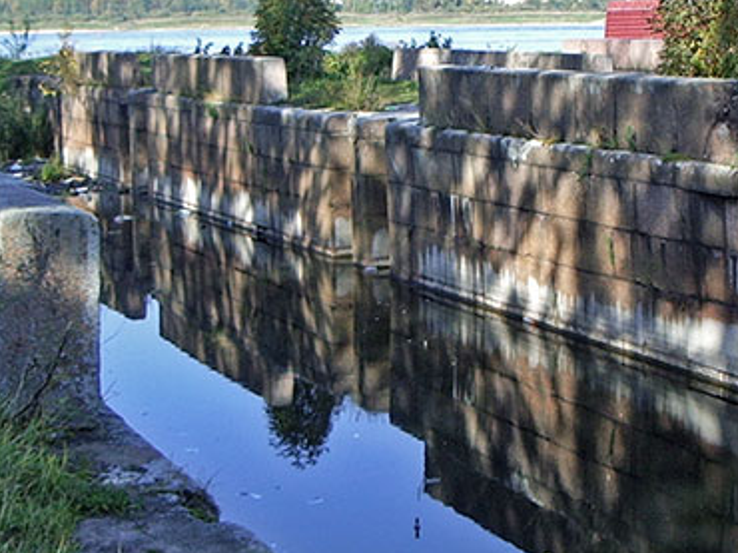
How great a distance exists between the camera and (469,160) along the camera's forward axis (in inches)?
531

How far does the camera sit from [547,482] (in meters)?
8.93

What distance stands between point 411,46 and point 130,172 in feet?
16.3

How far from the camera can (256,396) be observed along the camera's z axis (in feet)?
36.8

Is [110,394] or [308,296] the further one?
[308,296]

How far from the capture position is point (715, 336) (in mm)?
10365

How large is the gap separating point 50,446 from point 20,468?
1.15m

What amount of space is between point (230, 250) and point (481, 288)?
496 cm

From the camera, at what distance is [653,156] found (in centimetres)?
1104

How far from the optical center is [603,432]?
31.9 ft

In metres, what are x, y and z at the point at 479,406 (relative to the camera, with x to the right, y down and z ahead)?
(0.77, 0.90, 10.61)

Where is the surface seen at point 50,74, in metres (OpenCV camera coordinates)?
(-5.65, -3.59, 27.43)

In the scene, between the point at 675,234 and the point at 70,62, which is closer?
the point at 675,234

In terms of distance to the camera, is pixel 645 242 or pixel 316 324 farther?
pixel 316 324

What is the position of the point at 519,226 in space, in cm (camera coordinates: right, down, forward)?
(127, -42, 1279)

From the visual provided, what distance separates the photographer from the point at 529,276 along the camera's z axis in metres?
12.7

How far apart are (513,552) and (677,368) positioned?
3.38 metres

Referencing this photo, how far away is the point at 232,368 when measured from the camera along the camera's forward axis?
1219 cm

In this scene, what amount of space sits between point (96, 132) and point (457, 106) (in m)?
12.0

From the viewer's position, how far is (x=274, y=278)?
1572 centimetres

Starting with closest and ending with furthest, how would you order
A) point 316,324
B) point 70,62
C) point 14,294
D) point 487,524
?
1. point 14,294
2. point 487,524
3. point 316,324
4. point 70,62

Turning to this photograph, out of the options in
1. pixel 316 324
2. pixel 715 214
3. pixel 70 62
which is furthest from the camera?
pixel 70 62

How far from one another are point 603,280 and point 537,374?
949 millimetres
